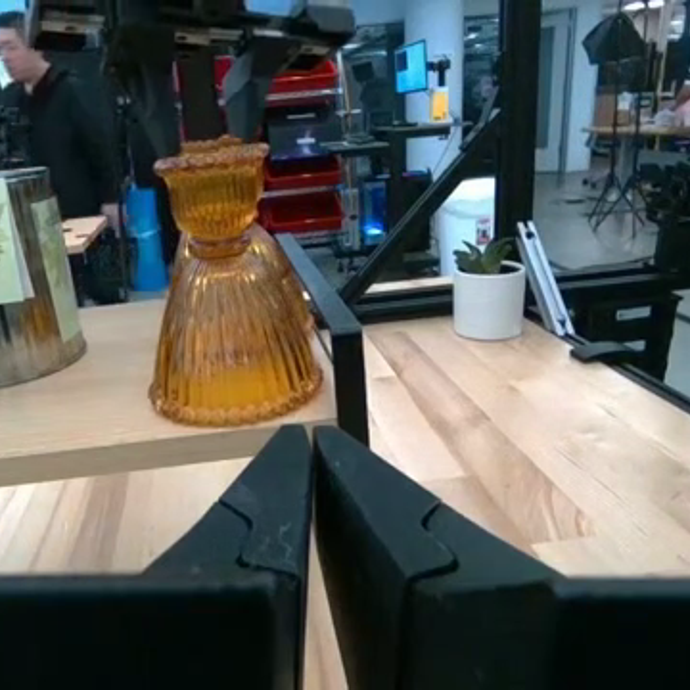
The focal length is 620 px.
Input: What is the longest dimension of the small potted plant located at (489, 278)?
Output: It measures roughly 0.108 m.
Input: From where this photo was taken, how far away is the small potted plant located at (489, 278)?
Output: The depth is 0.666 m.
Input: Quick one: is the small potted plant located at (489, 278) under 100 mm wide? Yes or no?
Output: yes
